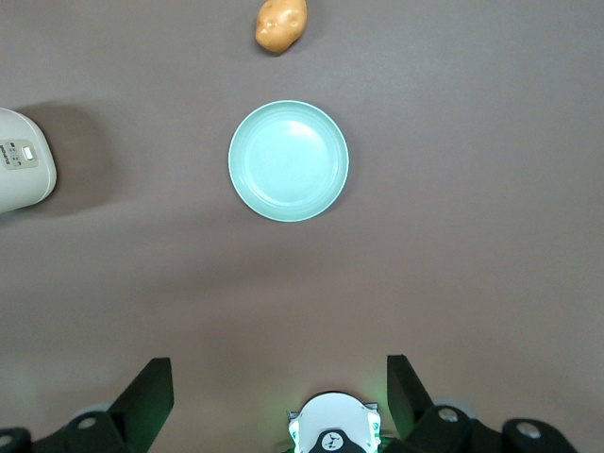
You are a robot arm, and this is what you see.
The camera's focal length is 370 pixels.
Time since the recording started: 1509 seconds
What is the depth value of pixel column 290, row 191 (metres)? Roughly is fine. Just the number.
0.63
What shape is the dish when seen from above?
Round, like a circle
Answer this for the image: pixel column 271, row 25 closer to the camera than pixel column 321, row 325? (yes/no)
yes
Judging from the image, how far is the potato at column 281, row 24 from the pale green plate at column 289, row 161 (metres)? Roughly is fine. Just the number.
0.21
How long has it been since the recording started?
It has been 1509 seconds since the recording started.
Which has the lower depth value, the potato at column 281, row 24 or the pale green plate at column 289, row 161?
potato
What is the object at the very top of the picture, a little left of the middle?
It is a potato.
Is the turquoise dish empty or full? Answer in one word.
Empty
